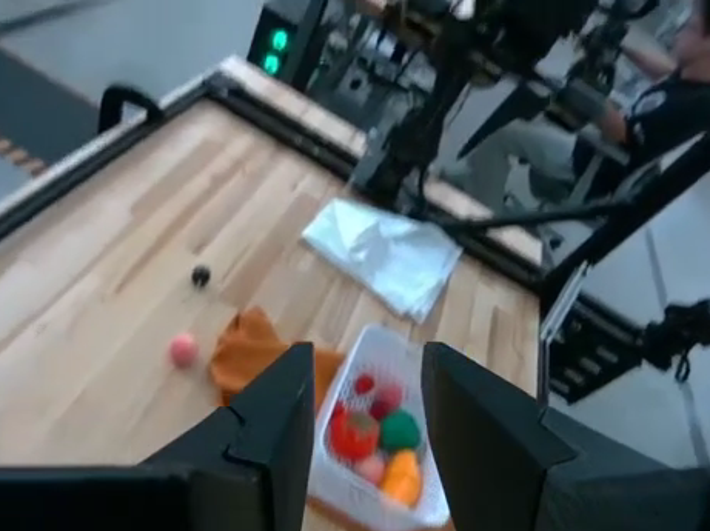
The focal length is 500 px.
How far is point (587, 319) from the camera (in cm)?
94.1
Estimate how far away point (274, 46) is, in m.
2.212
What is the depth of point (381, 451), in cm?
58.2
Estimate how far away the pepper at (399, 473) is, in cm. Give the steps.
Actual span ≈ 4.1 cm
Opposite edges: (387, 467), (421, 484)
Span in pixels = sqrt((421 - 387)^2 + (484 - 467)^2) = 38 px
Depth = focal length * actual span / span in pixels = 500 * 4.1 / 38 = 53.9 cm
